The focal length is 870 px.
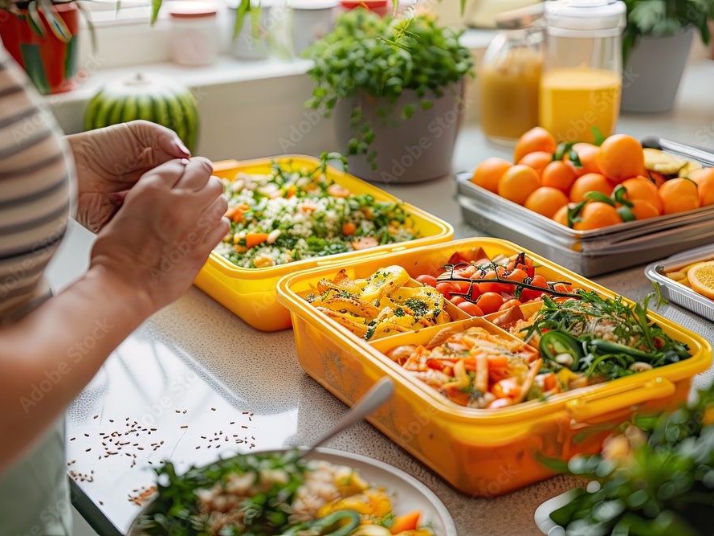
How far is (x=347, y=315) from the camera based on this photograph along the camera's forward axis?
3.40 ft

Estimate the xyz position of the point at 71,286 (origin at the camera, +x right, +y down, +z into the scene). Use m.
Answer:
(-0.22, 0.01, 0.68)

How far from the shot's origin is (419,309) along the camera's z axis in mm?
1046

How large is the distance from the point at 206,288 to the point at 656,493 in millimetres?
857

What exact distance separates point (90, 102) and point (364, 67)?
0.52 meters

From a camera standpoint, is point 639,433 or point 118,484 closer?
point 639,433

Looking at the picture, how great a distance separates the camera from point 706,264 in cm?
122

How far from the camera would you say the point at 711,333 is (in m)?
1.15

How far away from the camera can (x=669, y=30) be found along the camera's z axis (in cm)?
201

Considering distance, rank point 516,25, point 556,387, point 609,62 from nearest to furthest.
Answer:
point 556,387
point 609,62
point 516,25

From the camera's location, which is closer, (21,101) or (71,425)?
(21,101)

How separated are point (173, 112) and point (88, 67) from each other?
405 millimetres

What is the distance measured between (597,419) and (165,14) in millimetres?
1530

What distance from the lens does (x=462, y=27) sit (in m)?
2.24

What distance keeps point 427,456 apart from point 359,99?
3.01ft

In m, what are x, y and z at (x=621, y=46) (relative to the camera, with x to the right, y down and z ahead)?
(0.59, -0.50, 1.93)

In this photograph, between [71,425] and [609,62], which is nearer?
[71,425]

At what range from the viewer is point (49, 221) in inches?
27.1

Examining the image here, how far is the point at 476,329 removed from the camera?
98 centimetres

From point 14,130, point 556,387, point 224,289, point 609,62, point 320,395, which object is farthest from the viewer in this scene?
point 609,62

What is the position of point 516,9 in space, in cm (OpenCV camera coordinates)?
(41, -66, 221)

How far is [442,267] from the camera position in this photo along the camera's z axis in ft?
3.95

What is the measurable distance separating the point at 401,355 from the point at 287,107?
104cm
